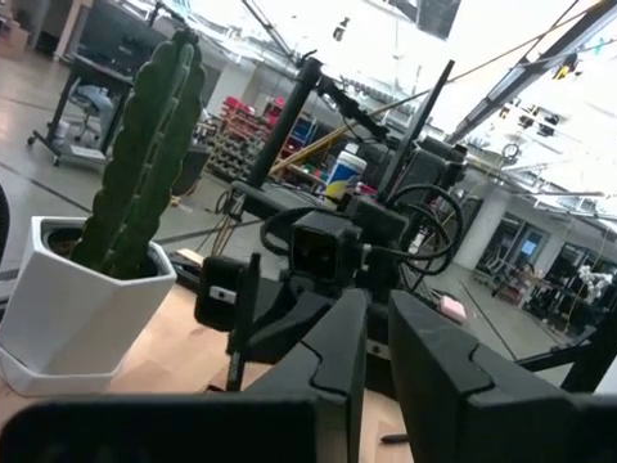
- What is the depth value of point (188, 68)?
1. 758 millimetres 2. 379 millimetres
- 2
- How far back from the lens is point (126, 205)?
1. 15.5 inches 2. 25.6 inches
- 1
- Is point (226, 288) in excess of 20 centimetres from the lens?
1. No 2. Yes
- 2
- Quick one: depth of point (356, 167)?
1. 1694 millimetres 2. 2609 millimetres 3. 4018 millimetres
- 1
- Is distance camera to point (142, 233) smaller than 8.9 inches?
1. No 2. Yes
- 1
